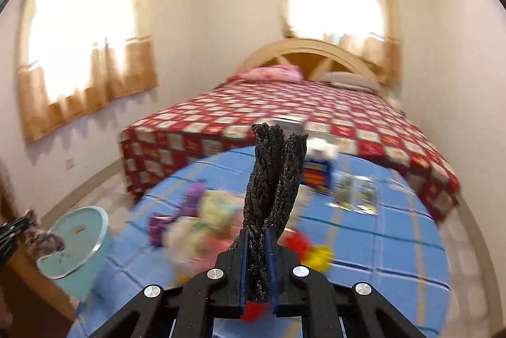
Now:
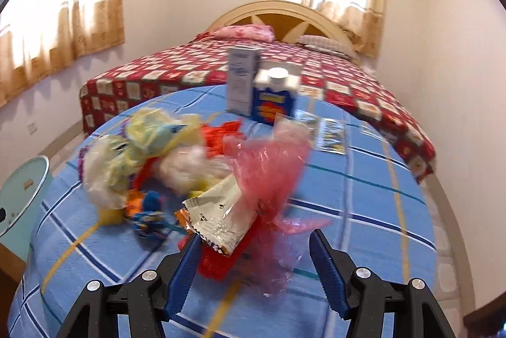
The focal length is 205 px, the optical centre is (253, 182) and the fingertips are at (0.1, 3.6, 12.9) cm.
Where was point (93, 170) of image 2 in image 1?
[177, 246]
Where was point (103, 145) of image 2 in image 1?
[186, 225]
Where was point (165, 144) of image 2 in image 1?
[232, 221]
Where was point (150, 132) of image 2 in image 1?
[223, 215]
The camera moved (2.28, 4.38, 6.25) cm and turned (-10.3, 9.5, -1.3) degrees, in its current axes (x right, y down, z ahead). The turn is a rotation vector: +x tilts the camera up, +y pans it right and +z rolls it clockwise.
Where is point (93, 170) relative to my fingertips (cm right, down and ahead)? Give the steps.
In image 1: (177, 246)
Lens distortion: too large to triangulate
Depth ≈ 14.6 cm
Right of the camera ≈ -14.8 cm
Down from the camera ≈ -1.1 cm
Offset = (right, down, depth) − fingertips = (-14.8, -1.1, 14.6) − (0.1, 3.6, 12.9) = (-14.9, -4.7, 1.7) cm
Between the fingers? no
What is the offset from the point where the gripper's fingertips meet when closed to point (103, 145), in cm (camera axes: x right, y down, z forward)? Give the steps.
In image 1: (186, 225)
Lens distortion: too large to triangulate
Depth ≈ 15.0 cm
Right of the camera ≈ -13.9 cm
Down from the camera ≈ -3.5 cm
Offset = (right, down, depth) − fingertips = (-13.9, -3.5, 15.0) − (0.1, 3.6, 12.9) = (-14.0, -7.1, 2.1) cm
Between the fingers? no
